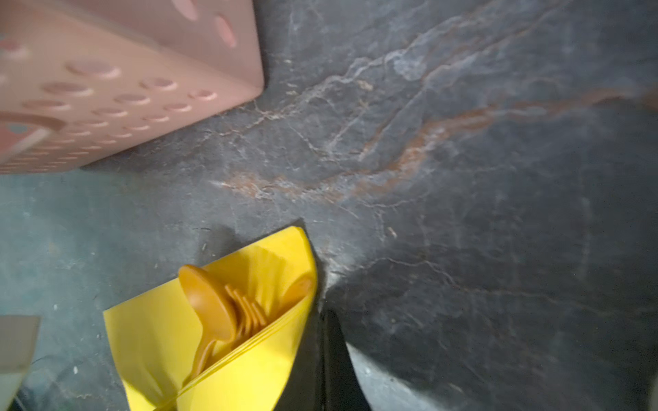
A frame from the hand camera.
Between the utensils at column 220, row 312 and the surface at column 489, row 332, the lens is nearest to the surface at column 489, row 332.
